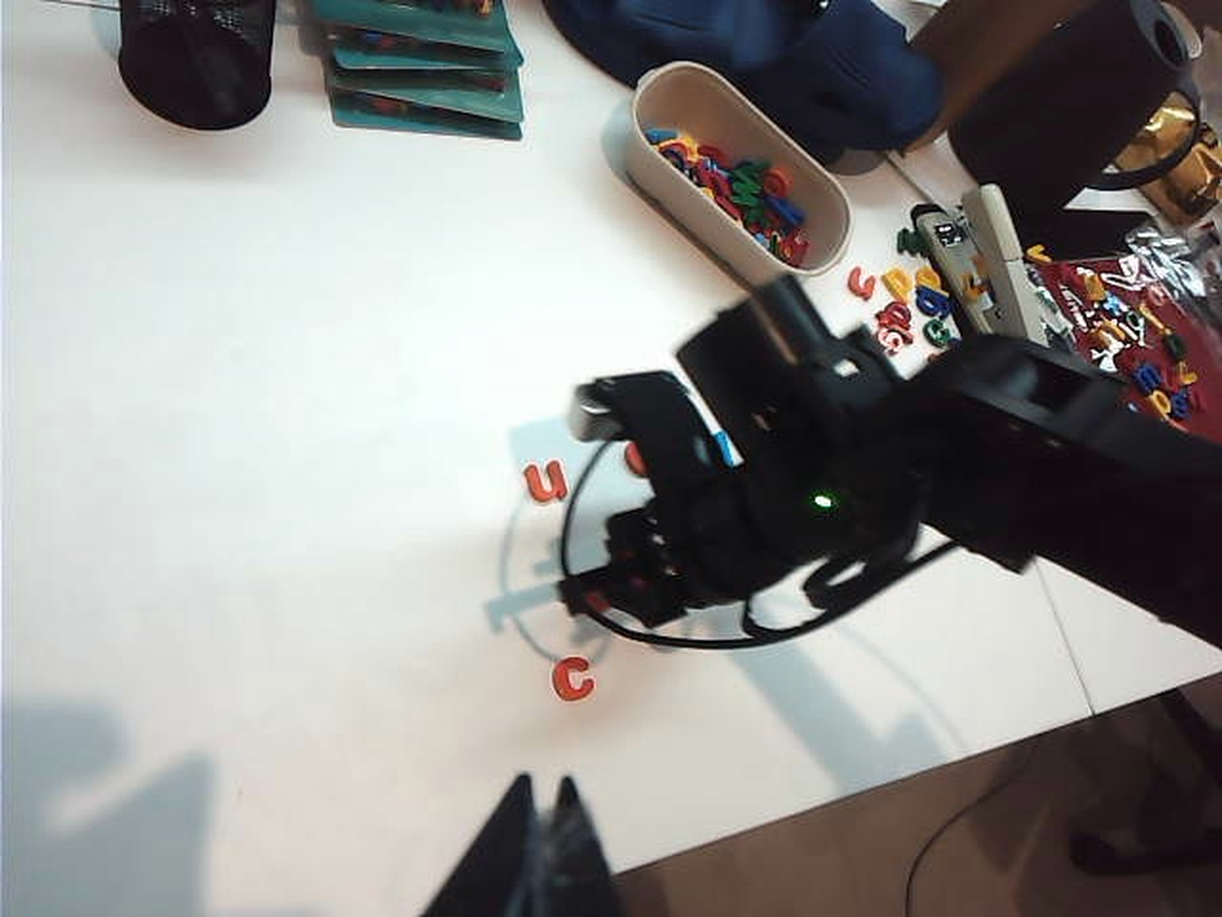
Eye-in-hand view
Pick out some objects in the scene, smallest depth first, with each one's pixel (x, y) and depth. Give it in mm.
1. black mesh pen holder: [193, 63]; 502 mm
2. green plastic packet: [352, 48]; 553 mm
3. green plastic packet: [348, 109]; 569 mm
4. green plastic packet: [484, 94]; 604 mm
5. dark blue cap: [837, 75]; 659 mm
6. beige plastic container: [694, 98]; 666 mm
7. black kettle: [1047, 132]; 786 mm

